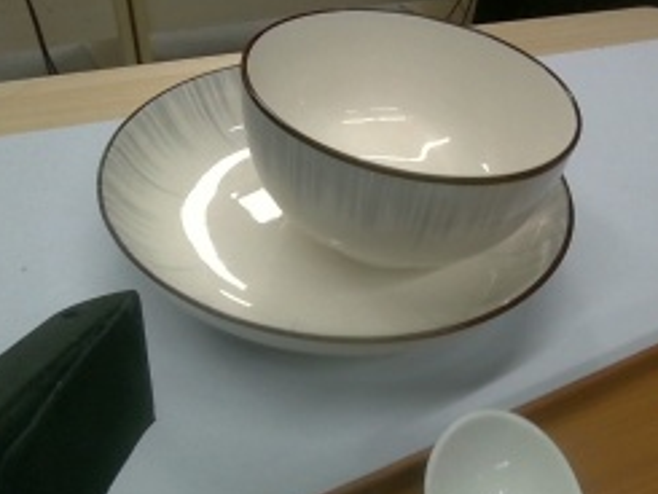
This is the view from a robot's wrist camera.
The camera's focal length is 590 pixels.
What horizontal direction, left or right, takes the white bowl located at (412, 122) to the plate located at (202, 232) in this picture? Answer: left
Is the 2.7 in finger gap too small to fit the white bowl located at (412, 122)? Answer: Yes.
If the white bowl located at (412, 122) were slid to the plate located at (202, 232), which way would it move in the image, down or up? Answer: down
